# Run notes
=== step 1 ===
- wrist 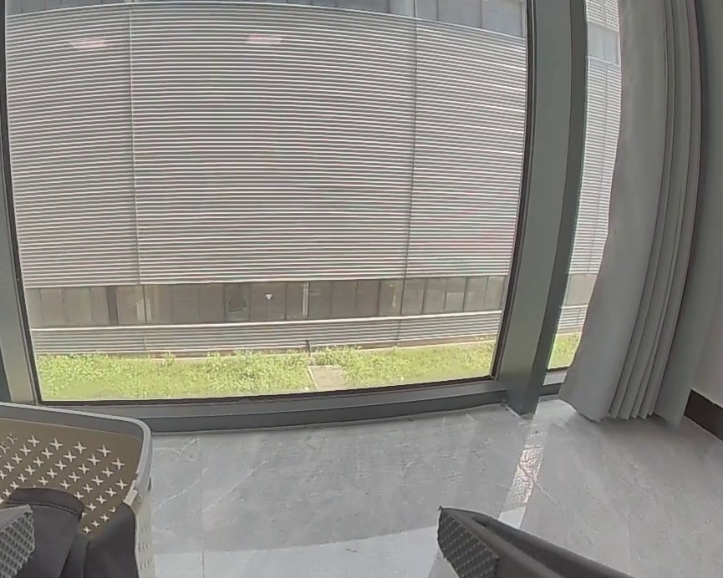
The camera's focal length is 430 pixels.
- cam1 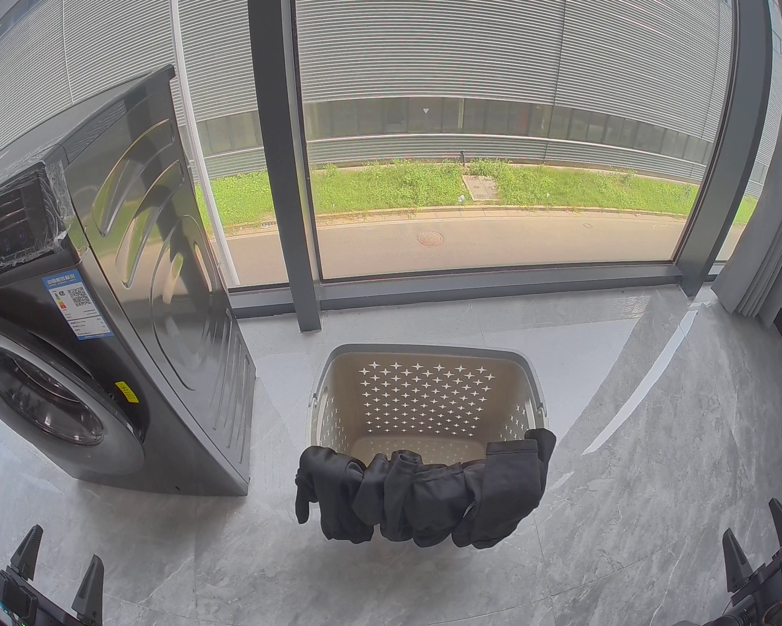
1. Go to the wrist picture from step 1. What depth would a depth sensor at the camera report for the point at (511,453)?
Approx. 115.6 cm.
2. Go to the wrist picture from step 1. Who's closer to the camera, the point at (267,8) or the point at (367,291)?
The point at (267,8).
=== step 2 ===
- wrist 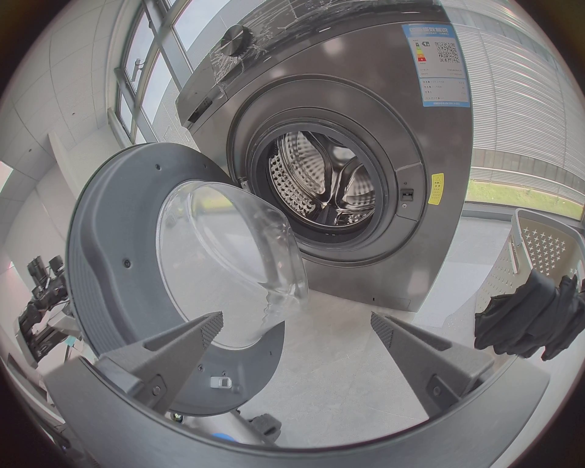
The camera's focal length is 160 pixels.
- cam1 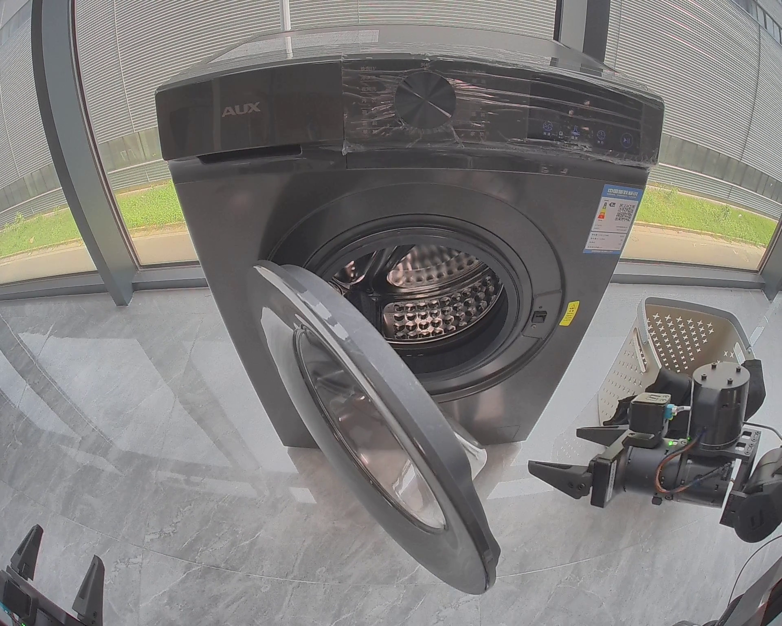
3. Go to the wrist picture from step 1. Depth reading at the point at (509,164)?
Approx. 128.7 cm.
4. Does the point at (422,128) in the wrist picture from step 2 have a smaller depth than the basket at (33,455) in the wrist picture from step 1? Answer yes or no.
Yes.
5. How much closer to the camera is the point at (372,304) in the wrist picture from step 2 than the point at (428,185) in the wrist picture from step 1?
69.2 cm.
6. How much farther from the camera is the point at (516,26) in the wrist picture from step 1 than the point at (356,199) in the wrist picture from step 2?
61.1 cm.
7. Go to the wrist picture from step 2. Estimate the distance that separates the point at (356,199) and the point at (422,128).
Approx. 43.3 cm.
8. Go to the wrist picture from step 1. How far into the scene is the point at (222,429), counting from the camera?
Approx. 109.9 cm.
